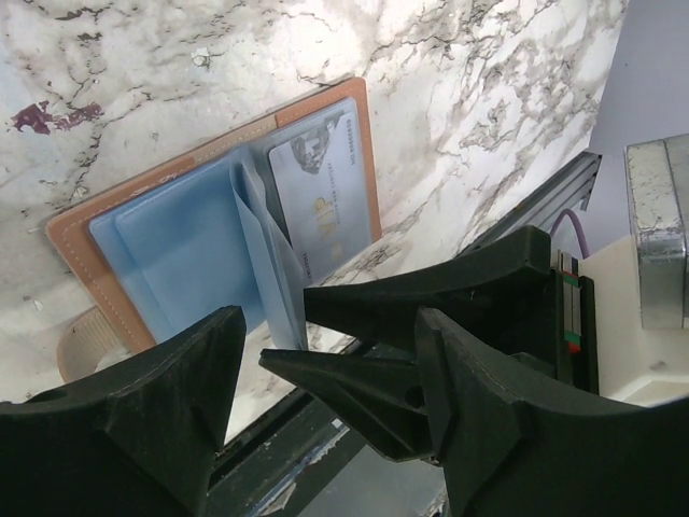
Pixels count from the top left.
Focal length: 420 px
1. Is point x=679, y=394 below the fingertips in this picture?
Yes.
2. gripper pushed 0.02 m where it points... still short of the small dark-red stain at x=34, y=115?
yes
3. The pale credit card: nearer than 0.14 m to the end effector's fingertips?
yes
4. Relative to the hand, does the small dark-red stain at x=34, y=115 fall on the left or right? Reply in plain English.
Confirmed: left.
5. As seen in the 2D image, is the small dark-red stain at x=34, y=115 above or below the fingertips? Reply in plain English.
In the 2D image, the small dark-red stain at x=34, y=115 is above the fingertips.
